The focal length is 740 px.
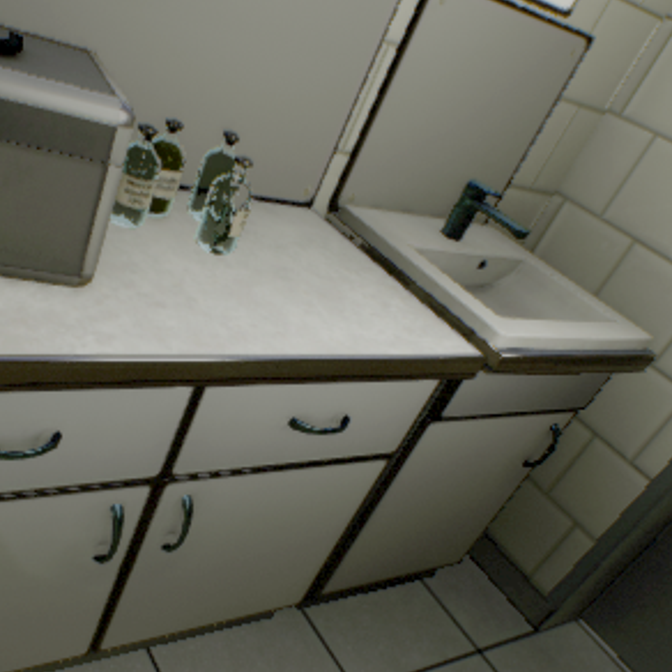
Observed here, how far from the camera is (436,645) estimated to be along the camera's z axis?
84.7 inches

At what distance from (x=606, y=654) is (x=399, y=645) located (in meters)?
0.79

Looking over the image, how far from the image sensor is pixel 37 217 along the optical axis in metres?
0.99

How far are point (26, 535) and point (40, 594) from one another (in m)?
0.19

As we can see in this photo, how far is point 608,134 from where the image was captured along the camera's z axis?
7.74ft

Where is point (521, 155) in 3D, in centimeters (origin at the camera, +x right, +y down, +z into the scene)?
(49, -48, 224)

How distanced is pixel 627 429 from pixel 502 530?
534 mm

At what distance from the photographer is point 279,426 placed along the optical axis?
4.52 feet

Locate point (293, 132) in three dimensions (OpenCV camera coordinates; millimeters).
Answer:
(-110, -452, 1741)

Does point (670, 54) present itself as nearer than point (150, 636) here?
No

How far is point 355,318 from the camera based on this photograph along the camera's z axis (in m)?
1.43

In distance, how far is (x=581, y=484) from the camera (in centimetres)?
236

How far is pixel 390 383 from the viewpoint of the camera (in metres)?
1.50

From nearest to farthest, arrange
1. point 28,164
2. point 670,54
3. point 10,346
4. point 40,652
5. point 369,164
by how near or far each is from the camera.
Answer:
point 10,346
point 28,164
point 40,652
point 369,164
point 670,54

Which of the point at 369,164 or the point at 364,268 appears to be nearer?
the point at 364,268

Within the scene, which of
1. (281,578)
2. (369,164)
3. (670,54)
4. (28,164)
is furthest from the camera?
(670,54)

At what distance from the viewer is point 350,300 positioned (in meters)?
1.50

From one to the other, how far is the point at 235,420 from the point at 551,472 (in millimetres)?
1435

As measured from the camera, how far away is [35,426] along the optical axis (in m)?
1.03

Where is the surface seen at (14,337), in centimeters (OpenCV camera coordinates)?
(-42, 0, 91)

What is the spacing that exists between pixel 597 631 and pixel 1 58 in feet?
8.04

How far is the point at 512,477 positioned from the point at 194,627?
3.25 ft

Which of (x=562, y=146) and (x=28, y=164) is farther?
(x=562, y=146)
